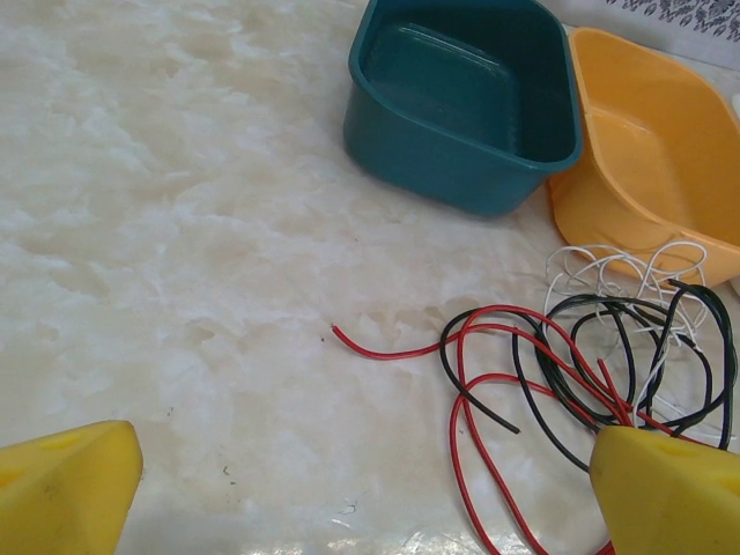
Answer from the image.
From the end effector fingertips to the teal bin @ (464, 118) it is 35 cm.
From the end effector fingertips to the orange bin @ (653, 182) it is 44 cm.
